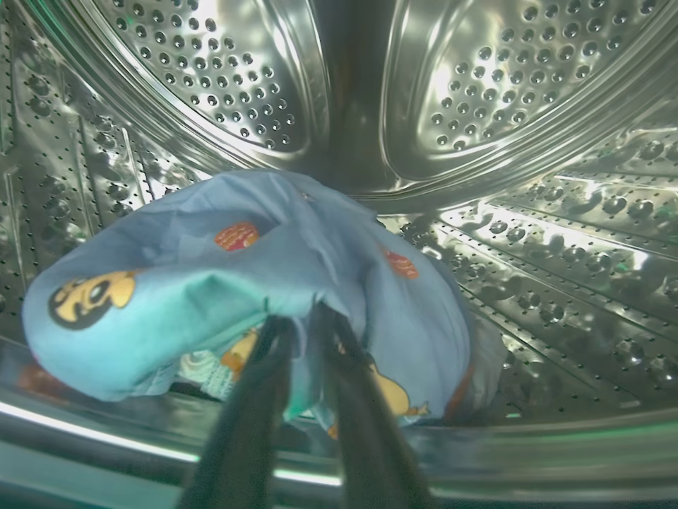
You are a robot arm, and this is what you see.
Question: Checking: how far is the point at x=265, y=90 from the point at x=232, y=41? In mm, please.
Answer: 50

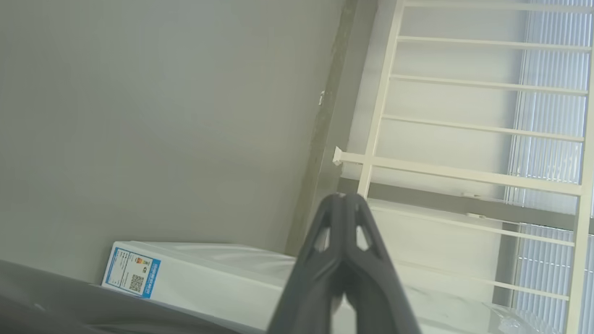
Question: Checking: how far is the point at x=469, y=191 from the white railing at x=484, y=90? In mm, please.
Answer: 351

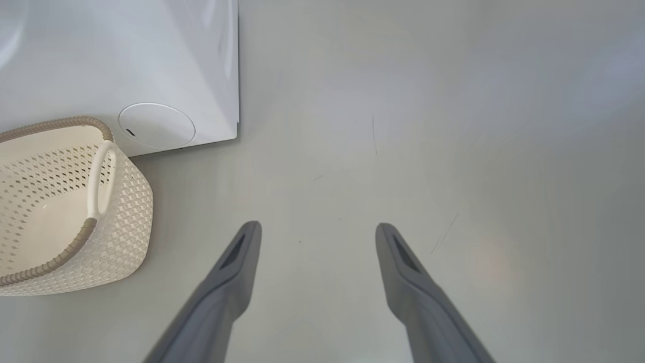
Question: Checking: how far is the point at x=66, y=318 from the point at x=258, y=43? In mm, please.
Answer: 584

